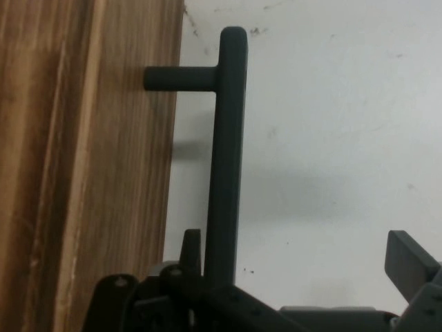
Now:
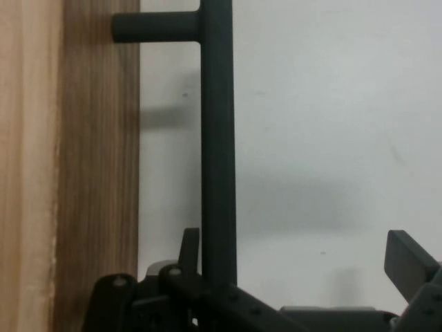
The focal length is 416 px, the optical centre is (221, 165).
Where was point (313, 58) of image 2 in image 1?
out of view
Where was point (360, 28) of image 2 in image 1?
out of view
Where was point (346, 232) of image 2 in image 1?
out of view
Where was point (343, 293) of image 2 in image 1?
out of view
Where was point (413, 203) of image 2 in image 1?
out of view
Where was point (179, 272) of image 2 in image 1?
on the gripper
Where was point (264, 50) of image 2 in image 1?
out of view
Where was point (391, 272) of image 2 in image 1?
on the gripper
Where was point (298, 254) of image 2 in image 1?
out of view
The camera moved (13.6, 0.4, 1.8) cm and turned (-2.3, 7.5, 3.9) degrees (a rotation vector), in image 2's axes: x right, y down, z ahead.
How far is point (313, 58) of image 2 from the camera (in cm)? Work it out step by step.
In image 1: out of view, so can't triangulate
Depth by eye ≈ 24.9 cm
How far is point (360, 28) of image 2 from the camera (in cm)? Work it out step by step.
In image 1: out of view, so can't triangulate
Depth by eye ≈ 25.1 cm
